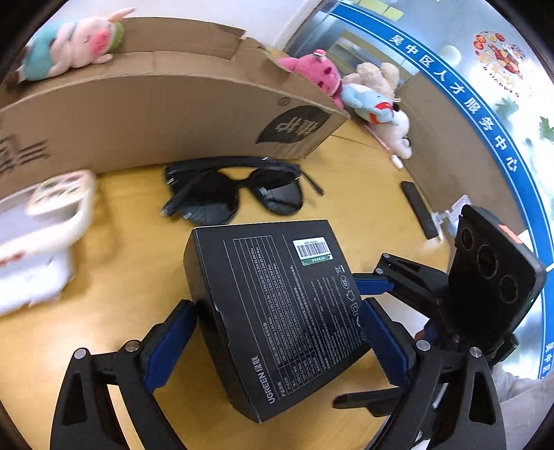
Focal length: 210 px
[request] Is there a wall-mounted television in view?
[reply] No
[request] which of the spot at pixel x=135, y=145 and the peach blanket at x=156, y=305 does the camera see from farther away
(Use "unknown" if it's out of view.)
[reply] unknown
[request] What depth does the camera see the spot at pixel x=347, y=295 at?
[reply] Roughly 12.7 cm from the viewpoint.
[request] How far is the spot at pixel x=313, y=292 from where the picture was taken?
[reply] Somewhere near 11.6 cm.
